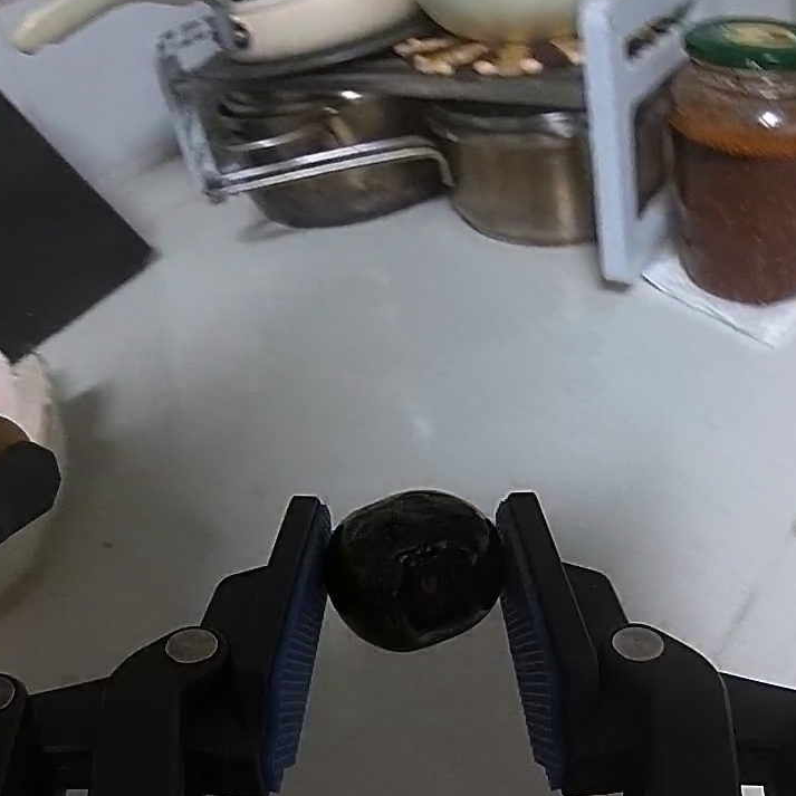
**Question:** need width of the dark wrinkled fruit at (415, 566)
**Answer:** Around 3.0 centimeters.

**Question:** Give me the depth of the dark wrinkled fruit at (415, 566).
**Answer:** Around 10.4 centimeters.

